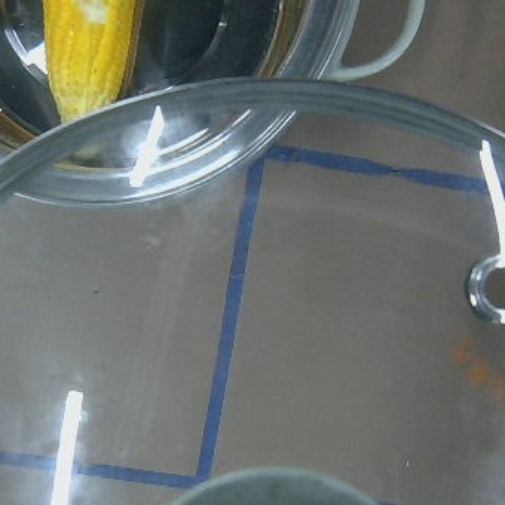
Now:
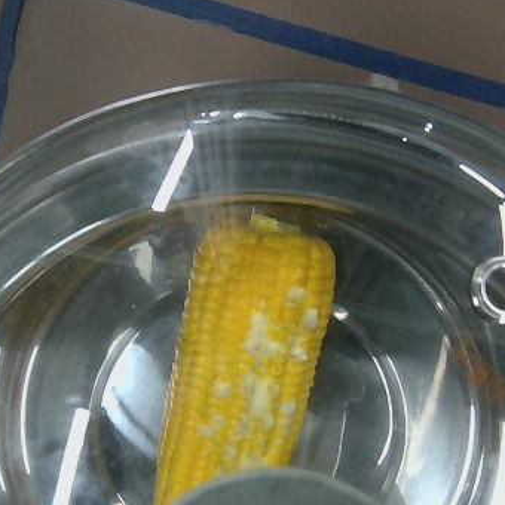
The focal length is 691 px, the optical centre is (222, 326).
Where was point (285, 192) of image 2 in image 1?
out of view
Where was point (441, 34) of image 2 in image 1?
out of view
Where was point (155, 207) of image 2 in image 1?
out of view
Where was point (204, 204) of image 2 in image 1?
out of view
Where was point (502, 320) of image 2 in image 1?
moved
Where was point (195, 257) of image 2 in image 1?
out of view
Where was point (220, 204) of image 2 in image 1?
out of view
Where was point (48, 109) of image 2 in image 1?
out of view
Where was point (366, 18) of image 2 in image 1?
out of view
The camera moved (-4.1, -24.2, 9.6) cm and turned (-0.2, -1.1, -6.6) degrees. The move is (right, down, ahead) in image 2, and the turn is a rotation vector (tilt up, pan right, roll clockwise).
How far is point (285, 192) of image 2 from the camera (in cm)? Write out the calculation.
Match in image 1: out of view, so can't triangulate
Depth by eye ≈ 19.6 cm
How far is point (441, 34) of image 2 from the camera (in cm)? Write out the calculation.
Match in image 1: out of view, so can't triangulate
Depth by eye ≈ 29.8 cm
